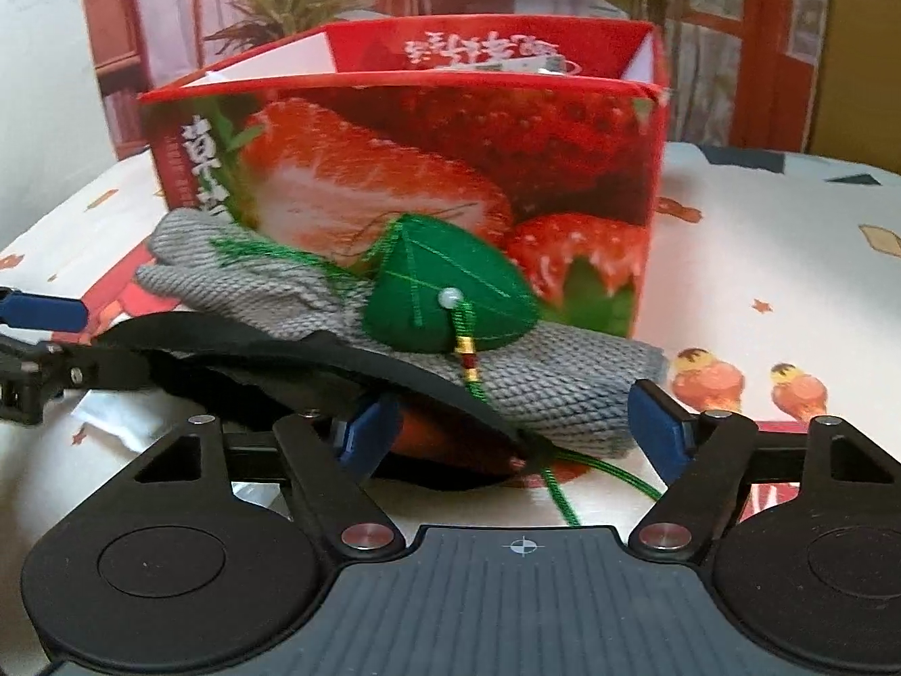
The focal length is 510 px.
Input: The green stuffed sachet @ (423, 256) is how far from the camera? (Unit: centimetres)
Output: approx. 20.1 cm
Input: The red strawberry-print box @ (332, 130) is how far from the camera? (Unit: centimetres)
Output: approx. 22.3 cm
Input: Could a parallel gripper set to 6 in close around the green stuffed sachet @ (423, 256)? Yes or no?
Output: yes
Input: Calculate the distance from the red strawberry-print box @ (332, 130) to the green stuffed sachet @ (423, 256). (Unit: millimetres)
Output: approx. 81 mm
